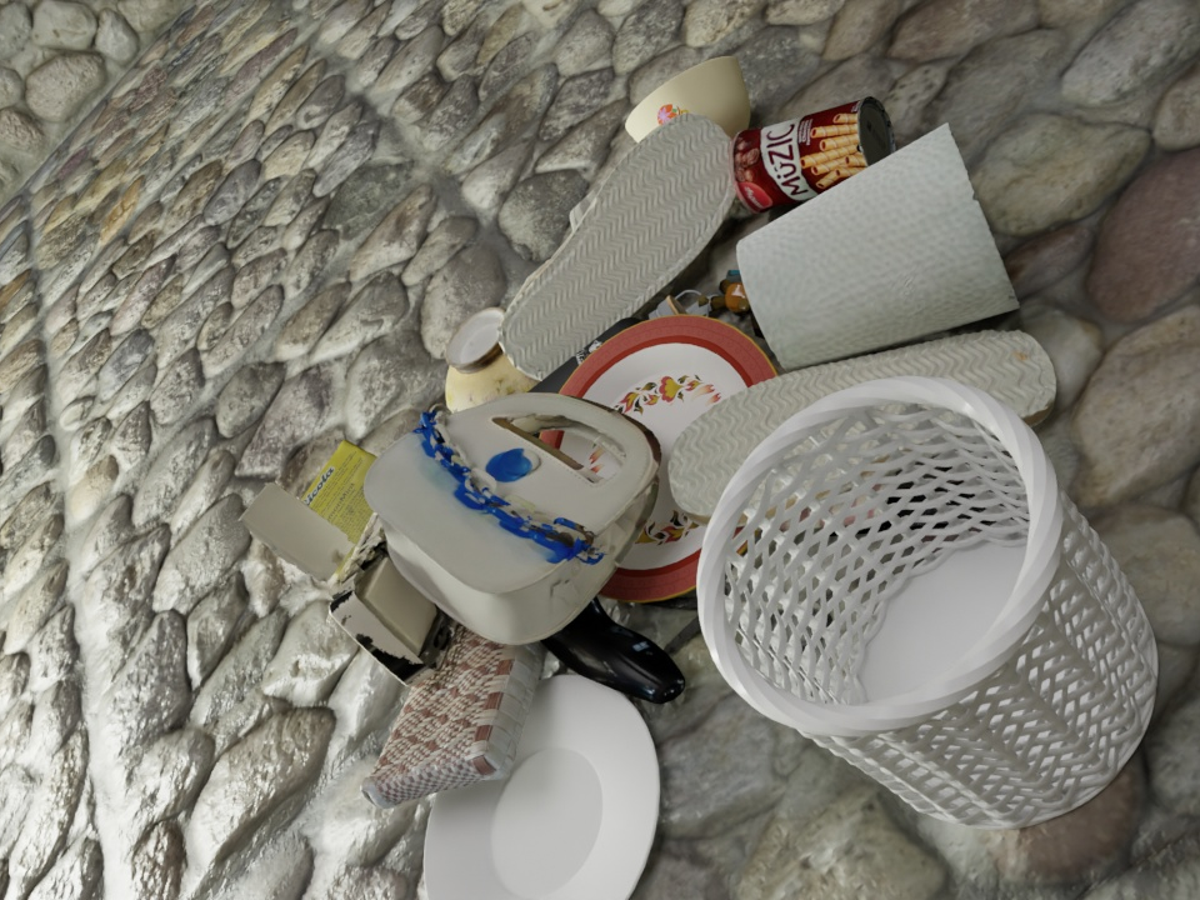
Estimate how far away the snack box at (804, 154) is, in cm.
95.1
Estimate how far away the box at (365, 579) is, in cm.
89.0
